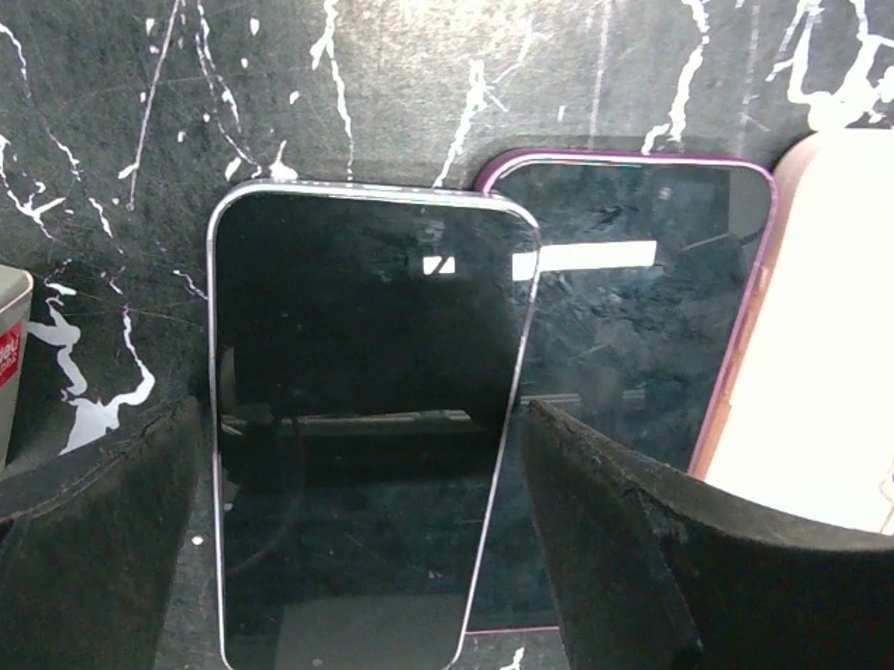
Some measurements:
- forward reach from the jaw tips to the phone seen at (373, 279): 12 millimetres.
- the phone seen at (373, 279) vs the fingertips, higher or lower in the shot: Higher.
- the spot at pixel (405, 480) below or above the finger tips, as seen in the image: Below.
